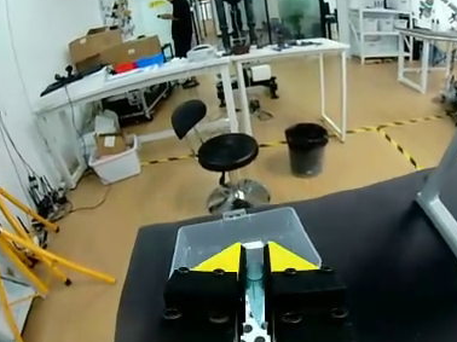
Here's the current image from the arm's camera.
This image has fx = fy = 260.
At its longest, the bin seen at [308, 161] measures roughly 1 ft.
